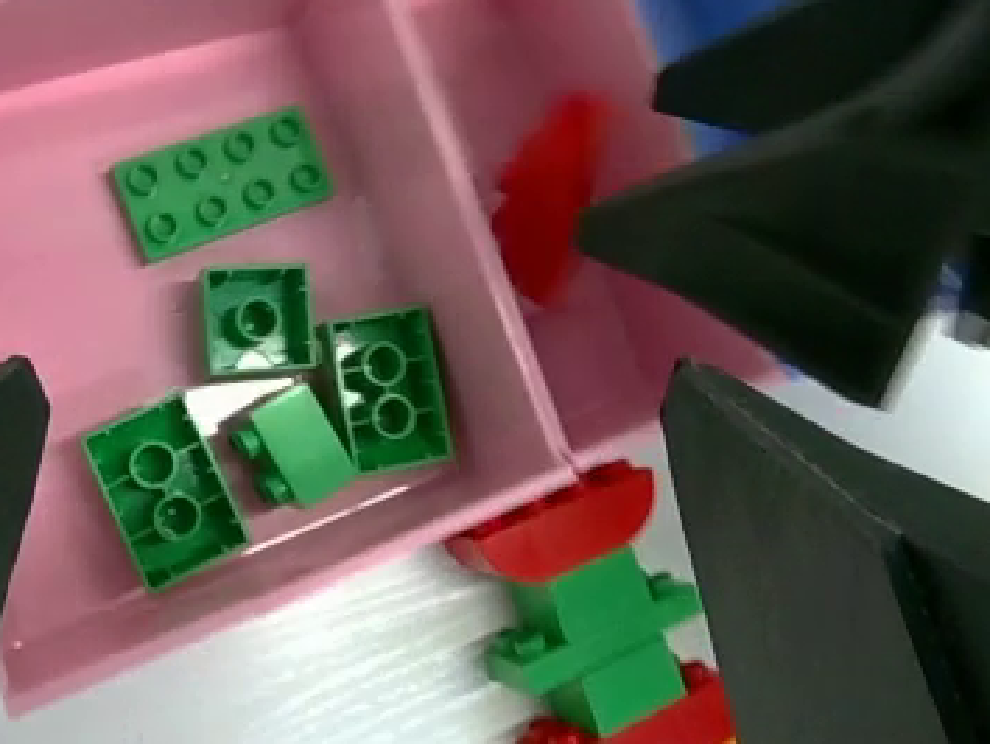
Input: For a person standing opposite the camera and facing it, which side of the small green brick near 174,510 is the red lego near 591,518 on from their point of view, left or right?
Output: left
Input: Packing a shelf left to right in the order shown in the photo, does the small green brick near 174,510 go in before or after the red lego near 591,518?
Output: before
